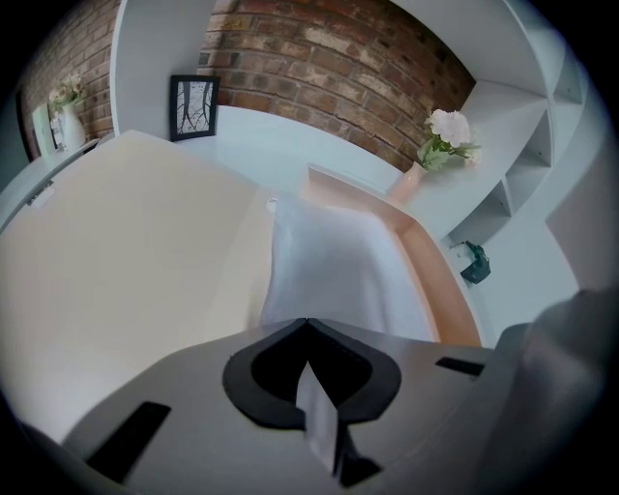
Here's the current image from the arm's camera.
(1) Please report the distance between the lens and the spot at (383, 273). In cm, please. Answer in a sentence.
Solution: The spot at (383, 273) lies at roughly 15.9 cm from the camera.
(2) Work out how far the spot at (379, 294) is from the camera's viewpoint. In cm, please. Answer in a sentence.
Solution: The distance between the lens and the spot at (379, 294) is 14.6 cm.
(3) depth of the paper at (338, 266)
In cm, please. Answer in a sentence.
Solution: The range from the camera to the paper at (338, 266) is 15.1 cm.
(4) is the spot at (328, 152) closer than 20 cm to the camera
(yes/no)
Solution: No
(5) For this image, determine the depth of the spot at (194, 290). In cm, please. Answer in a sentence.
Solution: Measured from the camera, the spot at (194, 290) is 9.0 cm away.
